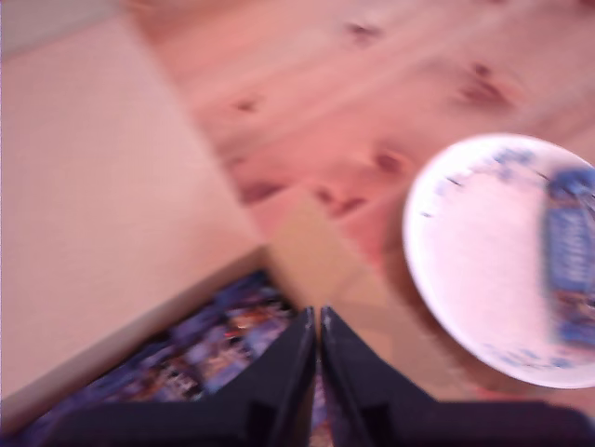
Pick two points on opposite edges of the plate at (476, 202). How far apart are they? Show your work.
Physical size ≈ 19.3 cm
Edge pixels: (494, 134), (501, 370)
Size in the image = √((501 - 494)² + (370 - 134)²) = 236 px
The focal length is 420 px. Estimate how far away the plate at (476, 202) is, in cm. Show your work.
Distance from the camera = focal length · physical size / size in the image = 420 · 19.3 / 236 = 34.3 cm
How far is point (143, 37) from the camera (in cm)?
41.4
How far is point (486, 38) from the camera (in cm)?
44.0
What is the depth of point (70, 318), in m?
0.219
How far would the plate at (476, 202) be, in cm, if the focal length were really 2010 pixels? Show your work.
Distance from the camera = focal length · physical size / size in the image = 2010 · 19.3 / 236 = 164.4 cm
